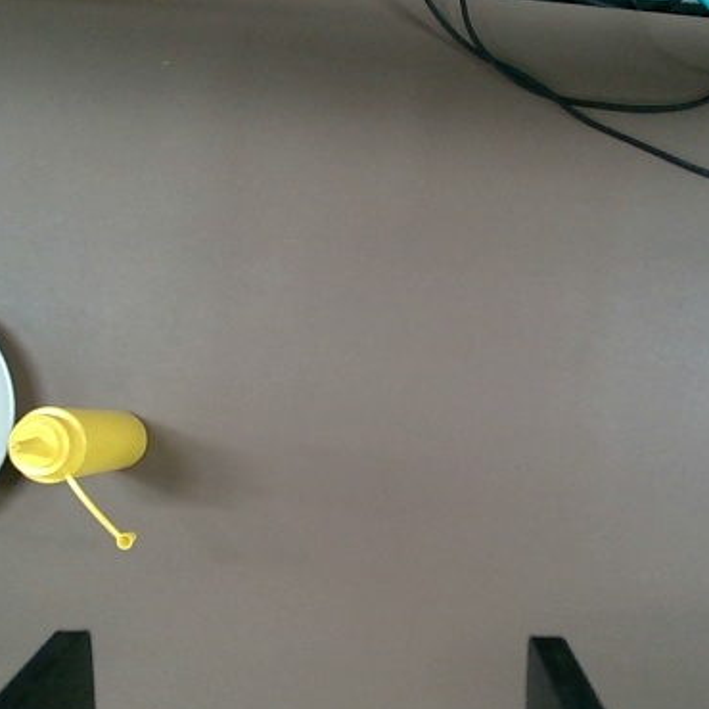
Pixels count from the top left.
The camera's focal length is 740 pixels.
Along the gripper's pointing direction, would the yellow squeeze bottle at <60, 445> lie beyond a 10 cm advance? yep
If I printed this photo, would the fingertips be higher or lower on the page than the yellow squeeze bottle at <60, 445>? lower
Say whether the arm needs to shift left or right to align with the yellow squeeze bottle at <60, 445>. left
